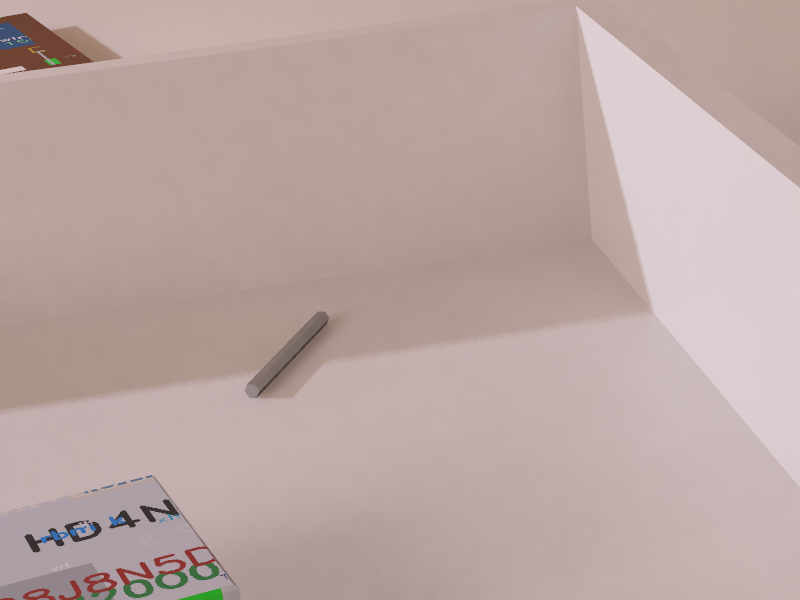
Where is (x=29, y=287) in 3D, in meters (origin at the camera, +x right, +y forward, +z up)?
(-0.108, 0.619, 0.004)

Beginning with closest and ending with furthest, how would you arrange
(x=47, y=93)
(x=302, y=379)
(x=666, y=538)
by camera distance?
(x=666, y=538) < (x=302, y=379) < (x=47, y=93)

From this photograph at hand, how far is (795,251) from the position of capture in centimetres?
45.2

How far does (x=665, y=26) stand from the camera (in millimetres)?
904

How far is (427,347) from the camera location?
574 millimetres

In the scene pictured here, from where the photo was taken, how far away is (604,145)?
0.610 meters

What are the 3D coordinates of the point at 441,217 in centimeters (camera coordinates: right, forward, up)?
(1.2, 63.4, 2.5)

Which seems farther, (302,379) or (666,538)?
(302,379)

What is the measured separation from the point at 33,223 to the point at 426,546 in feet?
0.661

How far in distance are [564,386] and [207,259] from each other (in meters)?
0.135

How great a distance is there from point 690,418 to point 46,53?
48.5cm

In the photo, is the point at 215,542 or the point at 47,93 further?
the point at 47,93

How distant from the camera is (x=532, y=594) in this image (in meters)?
0.439

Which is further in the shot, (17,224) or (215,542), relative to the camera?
(17,224)

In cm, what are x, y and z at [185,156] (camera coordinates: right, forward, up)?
(-6.2, 61.4, 4.2)

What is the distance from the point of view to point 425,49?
61.6 centimetres

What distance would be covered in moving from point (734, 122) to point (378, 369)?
0.407 ft

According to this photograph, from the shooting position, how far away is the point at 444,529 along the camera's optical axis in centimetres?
47.1

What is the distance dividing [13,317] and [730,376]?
8.70 inches

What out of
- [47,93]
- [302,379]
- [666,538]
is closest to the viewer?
[666,538]

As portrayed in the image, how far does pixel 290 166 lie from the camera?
621 mm

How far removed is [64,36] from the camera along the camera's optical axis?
998 mm
